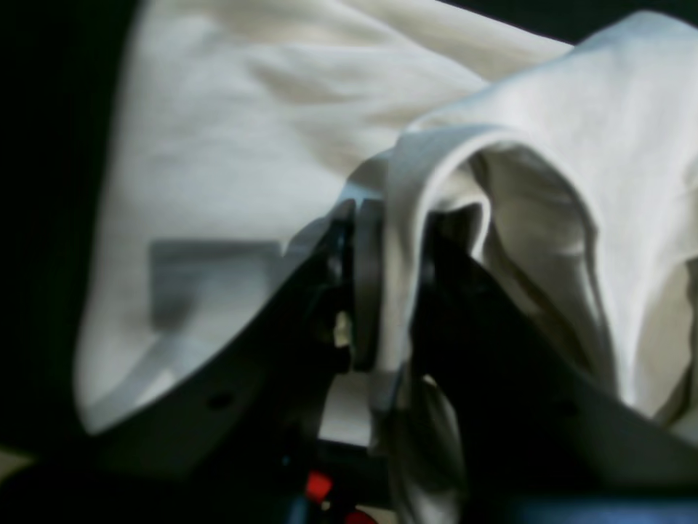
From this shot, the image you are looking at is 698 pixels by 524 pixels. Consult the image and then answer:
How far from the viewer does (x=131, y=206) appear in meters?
0.163

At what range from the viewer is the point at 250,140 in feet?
0.532

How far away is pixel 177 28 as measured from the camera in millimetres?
152

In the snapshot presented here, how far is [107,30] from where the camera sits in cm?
15.1

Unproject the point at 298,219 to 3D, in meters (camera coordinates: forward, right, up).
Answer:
(0.167, -0.020, 0.017)

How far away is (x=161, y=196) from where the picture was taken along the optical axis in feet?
0.535

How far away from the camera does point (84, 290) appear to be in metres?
0.168

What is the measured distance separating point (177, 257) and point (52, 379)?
72 mm

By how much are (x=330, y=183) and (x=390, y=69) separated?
0.169ft

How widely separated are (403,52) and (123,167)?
117mm

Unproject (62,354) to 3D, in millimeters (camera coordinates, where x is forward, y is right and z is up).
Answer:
(173, -115, -37)

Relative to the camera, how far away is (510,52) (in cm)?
16.0

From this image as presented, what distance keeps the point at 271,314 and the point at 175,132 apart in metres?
0.113

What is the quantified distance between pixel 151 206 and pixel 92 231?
2.4 cm

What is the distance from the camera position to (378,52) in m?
0.158

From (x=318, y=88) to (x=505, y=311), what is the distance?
123 millimetres

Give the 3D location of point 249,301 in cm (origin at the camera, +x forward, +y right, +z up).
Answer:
(17.3, -4.1, -1.7)

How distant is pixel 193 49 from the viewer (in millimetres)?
154
